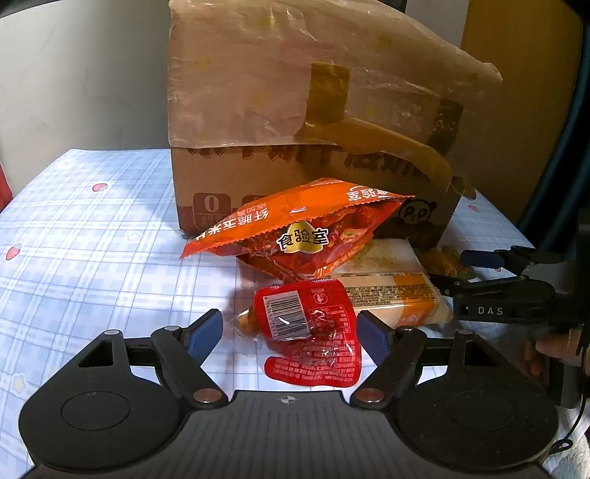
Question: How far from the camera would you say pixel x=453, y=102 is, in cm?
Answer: 18.2

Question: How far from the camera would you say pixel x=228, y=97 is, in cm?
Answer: 17.8

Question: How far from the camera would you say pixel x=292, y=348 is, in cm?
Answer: 17.4

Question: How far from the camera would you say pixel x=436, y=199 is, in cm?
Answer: 25.2

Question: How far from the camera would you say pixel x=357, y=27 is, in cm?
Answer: 14.4

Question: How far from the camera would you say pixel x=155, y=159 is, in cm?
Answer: 40.7

